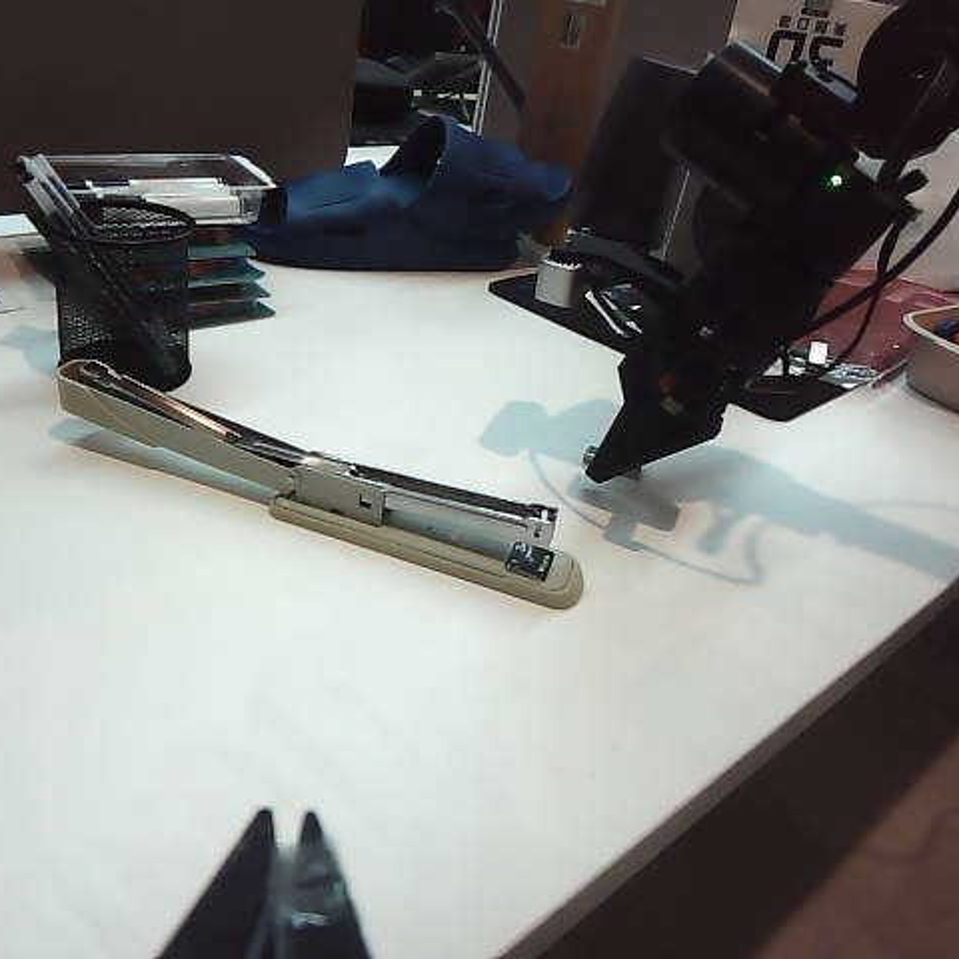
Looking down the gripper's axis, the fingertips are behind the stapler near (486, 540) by 31.1 centimetres.
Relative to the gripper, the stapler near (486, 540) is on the right.
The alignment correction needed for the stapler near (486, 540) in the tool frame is 6.2 centimetres right and 16.2 centimetres down.
